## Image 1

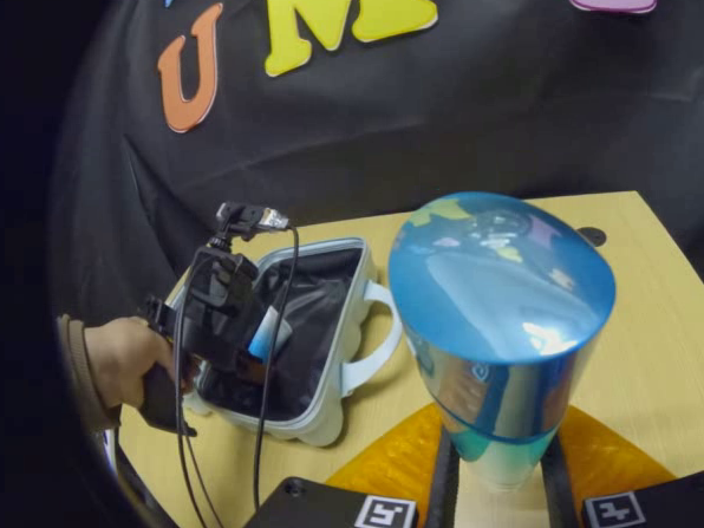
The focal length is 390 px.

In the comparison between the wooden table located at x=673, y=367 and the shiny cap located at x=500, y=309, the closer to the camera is the shiny cap.
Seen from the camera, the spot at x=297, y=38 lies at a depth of 58.3cm.
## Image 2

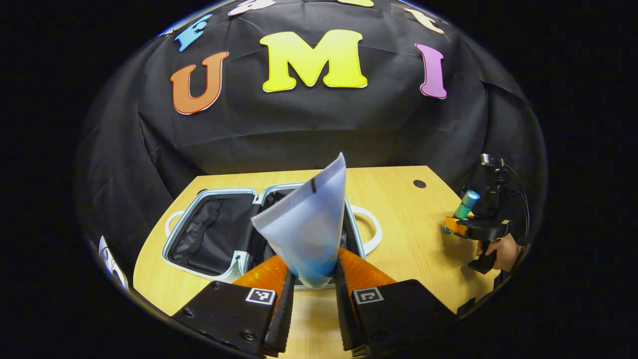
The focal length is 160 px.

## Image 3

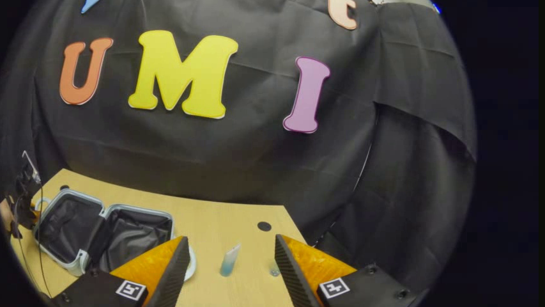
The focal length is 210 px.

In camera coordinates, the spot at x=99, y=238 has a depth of 35.3cm.
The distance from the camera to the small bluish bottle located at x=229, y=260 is 42.2cm.
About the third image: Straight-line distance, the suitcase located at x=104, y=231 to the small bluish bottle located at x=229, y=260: 38.1cm.
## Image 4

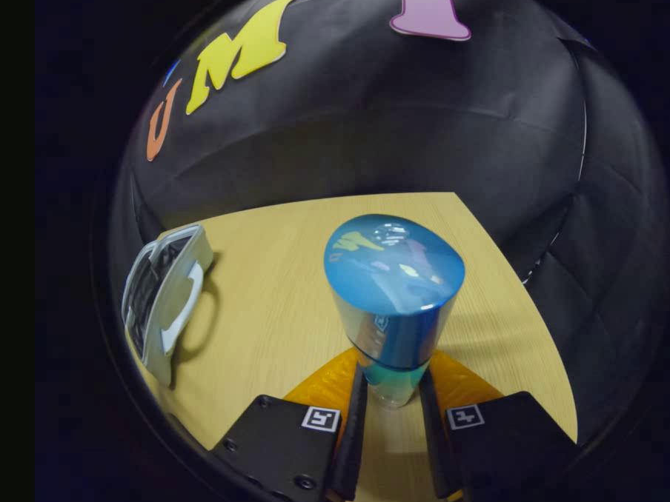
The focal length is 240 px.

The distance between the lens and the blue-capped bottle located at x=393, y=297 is 5.9cm.
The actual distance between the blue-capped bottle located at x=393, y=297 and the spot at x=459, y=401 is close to 7.2cm.
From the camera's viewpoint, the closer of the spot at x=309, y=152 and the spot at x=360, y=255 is the spot at x=360, y=255.
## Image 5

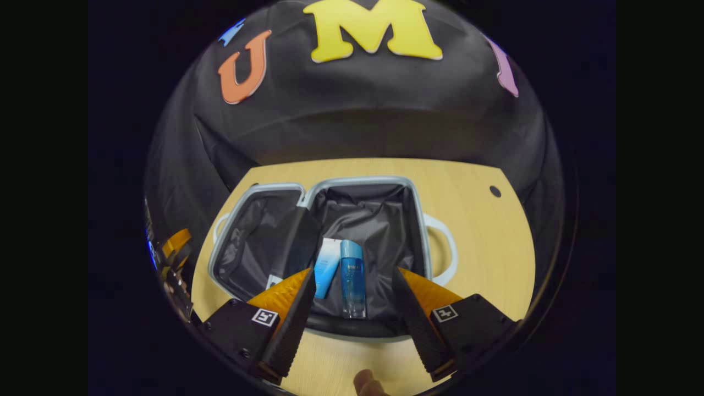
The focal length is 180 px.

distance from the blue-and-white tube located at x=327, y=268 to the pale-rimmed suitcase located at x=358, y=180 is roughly 20.3cm
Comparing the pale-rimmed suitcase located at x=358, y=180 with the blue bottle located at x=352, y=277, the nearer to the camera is the blue bottle.
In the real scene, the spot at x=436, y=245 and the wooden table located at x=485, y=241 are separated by 12.8cm, point to point.
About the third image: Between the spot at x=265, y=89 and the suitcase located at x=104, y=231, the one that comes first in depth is the suitcase located at x=104, y=231.
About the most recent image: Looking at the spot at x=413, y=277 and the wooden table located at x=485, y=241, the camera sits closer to the spot at x=413, y=277.
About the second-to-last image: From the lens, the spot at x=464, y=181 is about 43.5cm away.
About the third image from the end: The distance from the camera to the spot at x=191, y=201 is 74.7cm.
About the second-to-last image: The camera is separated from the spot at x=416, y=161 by 42.7cm.
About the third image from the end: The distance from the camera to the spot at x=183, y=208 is 68.9cm.
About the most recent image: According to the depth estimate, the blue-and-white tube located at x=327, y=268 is 27.9cm from the camera.
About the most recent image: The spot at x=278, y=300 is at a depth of 8.5cm.
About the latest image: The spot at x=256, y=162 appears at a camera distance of 68.1cm.
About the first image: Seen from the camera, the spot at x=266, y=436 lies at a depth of 44.8cm.
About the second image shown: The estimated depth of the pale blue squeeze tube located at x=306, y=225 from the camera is 7.0cm.
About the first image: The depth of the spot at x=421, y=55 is 52.5cm.
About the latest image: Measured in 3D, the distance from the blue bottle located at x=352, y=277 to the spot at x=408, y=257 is 10.4cm.
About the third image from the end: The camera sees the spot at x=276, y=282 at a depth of 46.9cm.
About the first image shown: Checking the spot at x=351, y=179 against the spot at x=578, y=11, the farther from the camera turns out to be the spot at x=351, y=179.
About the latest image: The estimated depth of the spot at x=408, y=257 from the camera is 27.6cm.
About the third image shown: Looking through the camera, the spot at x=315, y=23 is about 65.7cm away.
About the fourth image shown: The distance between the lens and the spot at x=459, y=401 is 7.0cm.
